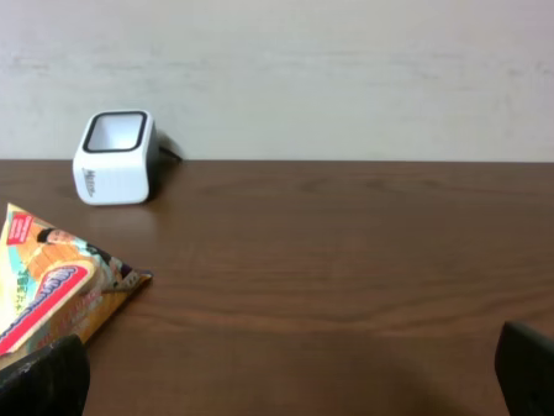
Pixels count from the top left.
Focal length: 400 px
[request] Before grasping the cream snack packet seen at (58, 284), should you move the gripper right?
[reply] no
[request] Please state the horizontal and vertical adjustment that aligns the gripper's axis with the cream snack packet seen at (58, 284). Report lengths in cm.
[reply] 16.2 cm to the left, 8.8 cm down
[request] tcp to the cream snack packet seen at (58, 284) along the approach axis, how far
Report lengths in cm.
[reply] about 16.7 cm
